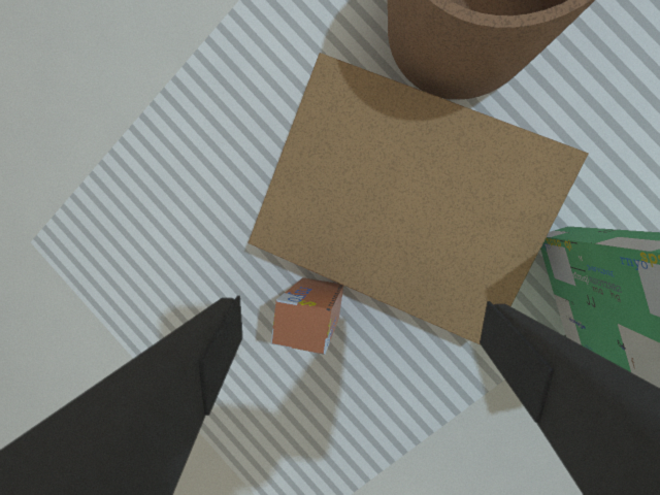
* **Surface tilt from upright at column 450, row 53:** 1 deg
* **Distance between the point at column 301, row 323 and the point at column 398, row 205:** 0.090 m
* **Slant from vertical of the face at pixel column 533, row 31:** 0 deg
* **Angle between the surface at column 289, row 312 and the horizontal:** 0 deg
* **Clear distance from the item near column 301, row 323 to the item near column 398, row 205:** 0.005 m
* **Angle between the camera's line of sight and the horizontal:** 80 deg
